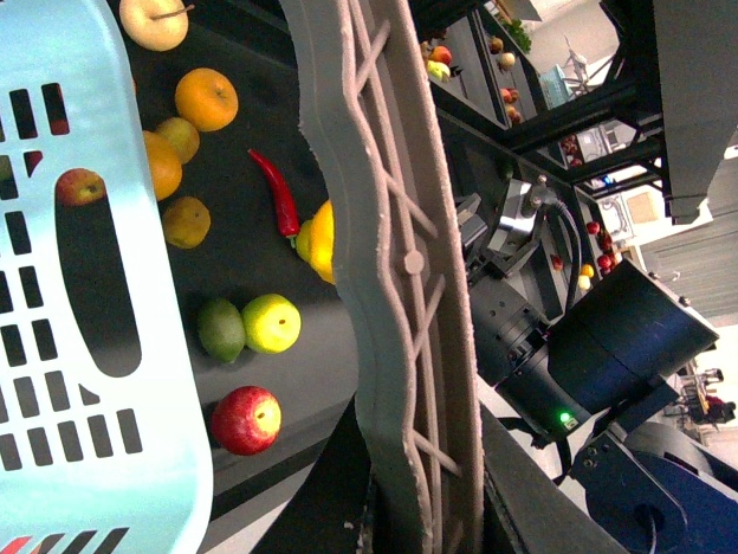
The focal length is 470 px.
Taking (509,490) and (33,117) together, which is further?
(33,117)

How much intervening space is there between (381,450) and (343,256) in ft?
0.091

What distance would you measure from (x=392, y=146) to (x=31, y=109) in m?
0.252

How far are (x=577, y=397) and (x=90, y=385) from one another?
26.0 centimetres

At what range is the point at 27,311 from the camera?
0.244 m

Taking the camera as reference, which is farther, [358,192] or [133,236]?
[133,236]

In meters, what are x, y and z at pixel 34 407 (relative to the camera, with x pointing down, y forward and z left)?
(0.069, 0.245, 0.177)

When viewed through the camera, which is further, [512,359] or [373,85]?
[512,359]

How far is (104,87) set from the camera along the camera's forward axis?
231mm

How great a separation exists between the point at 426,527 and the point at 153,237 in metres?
0.216

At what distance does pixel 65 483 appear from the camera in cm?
24.3

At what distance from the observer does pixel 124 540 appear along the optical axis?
0.211 metres

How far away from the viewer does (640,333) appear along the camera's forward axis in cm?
23.2

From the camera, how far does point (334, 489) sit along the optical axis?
6.3 cm

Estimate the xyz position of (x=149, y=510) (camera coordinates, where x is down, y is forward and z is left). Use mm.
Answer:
(113, 224, 106)

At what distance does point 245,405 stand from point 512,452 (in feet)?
1.638

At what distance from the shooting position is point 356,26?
6.6 cm

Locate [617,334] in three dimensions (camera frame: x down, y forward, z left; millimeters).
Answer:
(29, 237, -126)

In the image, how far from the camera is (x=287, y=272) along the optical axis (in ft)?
2.306

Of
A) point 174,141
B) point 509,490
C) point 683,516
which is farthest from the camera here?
point 174,141

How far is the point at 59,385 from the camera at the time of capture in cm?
24.2

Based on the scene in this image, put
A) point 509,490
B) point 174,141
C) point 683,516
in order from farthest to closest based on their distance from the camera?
point 174,141 → point 683,516 → point 509,490
